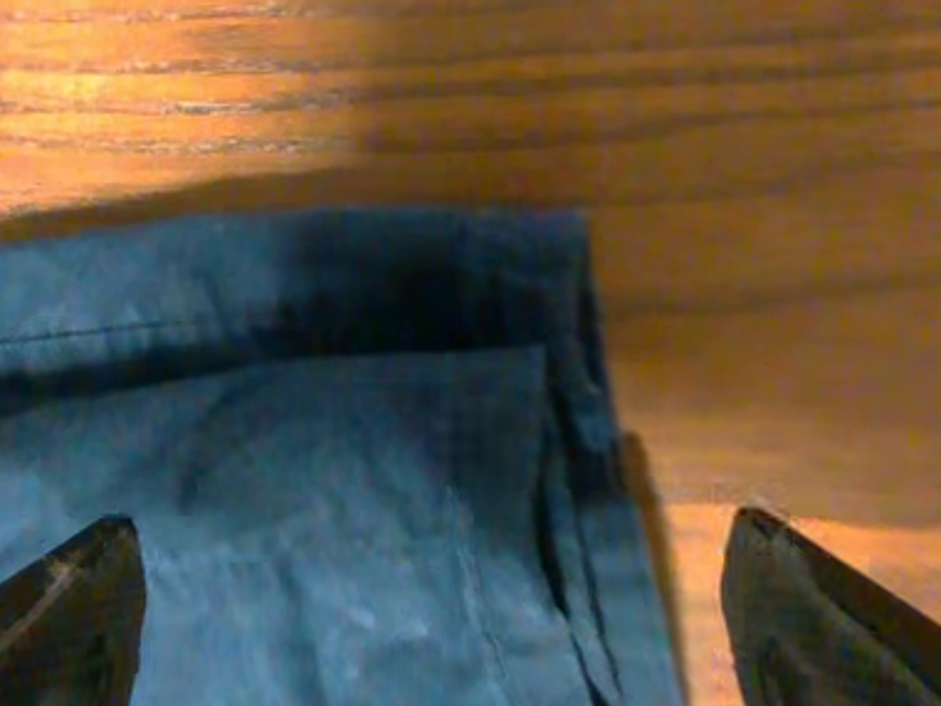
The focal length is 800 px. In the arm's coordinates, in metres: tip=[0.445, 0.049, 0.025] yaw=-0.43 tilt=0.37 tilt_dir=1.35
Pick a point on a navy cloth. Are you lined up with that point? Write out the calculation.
Navy cloth: pixel (300, 386)
Going straight down, the gripper lands at: (442, 496)
Offset right in the image: about -0.022 m
Offset up in the image: about 0.017 m
Image right, in the arm's axes = (cos(yaw), sin(yaw)) = (cos(-0.43), sin(-0.43)) = (0.909, -0.417)
Image up, in the arm's axes = (-sin(yaw), cos(yaw)) = (0.417, 0.909)
Move = offset right * image right + offset up * image up = -0.022 * (0.909, -0.417) + 0.017 * (0.417, 0.909) = (-0.013, 0.025) m
Goal = tip + move = (0.445, 0.049) + (-0.013, 0.025) = (0.432, 0.074) m
Distance to move = sqrt((-0.013)^2 + 0.025^2) = 0.028 m
Lined up (within 0.02 m)? 0.028 >= 0.02, so no
